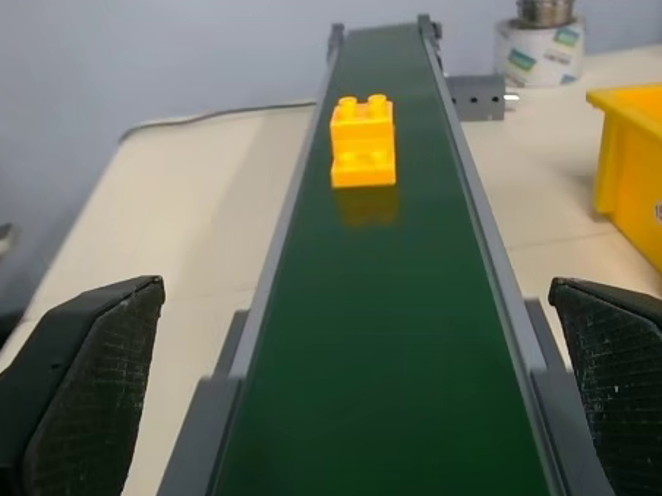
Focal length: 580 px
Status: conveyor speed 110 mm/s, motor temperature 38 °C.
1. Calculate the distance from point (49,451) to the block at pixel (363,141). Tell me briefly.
Roughly 226 millimeters.
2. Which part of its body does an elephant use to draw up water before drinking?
An elephant uses its trunk to draw up water before squirting it into its mouth.
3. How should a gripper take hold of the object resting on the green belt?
It should close gently on the object's opposite sides and lift it straight up, clear of the side rails.
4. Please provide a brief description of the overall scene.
A dark green conveyor-like strip with grey side rails extends away from the camera across a pale tabletop, carrying a toy-like object. Black gripper fingers appear at the left and right edges of the view. A container is partly visible on the right, and a plain bluish-grey wall stands in the background.
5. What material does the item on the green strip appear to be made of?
It appears to be made of hard, glossy plastic.
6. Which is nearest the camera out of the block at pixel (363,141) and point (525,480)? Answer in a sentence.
Point (525,480) is in front.
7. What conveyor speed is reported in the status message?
110 mm/s
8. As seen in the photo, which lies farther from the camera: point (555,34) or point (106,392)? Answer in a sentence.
My answer is point (555,34).
